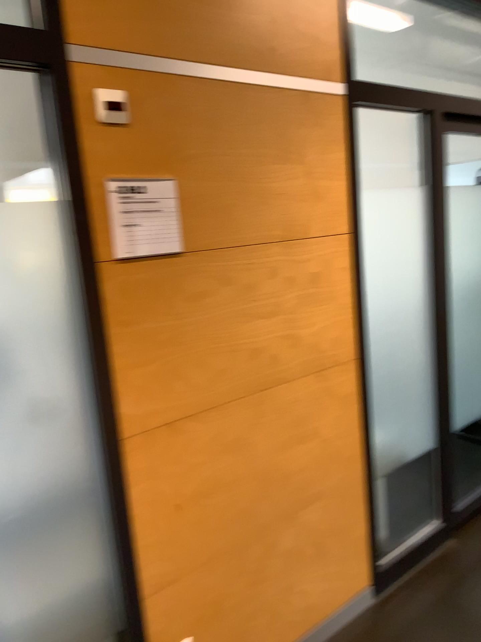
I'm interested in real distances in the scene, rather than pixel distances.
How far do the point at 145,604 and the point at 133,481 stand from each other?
1.29ft

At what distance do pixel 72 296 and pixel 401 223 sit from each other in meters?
1.59

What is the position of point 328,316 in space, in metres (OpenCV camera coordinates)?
(0.35, 0.01, 2.08)

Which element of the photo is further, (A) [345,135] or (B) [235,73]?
(A) [345,135]

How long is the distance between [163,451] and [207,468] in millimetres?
200

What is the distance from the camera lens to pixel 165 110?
1536 mm

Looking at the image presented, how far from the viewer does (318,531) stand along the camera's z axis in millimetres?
2129

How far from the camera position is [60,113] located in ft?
4.39

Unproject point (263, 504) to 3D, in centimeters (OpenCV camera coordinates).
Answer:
(8, 68, 191)

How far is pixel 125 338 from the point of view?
1497mm

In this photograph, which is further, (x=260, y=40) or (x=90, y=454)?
(x=260, y=40)

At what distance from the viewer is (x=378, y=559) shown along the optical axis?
2508 mm

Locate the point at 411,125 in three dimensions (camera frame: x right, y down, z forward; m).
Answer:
(0.75, -0.83, 2.33)

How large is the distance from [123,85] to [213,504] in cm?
131

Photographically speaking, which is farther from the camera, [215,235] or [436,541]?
[436,541]

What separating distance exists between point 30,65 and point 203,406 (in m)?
1.06

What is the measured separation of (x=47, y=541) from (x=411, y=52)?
4.42 m

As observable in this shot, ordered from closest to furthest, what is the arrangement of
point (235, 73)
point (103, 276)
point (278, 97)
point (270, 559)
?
point (103, 276), point (235, 73), point (278, 97), point (270, 559)

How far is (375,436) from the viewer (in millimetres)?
2391

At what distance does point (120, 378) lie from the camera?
1494 mm

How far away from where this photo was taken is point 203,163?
1636 mm

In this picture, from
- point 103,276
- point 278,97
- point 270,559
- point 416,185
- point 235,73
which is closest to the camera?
point 103,276

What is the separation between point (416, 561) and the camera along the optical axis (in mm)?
2512
